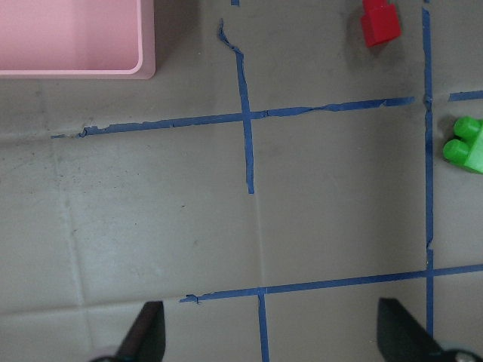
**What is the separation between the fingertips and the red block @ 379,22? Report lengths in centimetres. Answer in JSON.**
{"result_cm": 37.8}

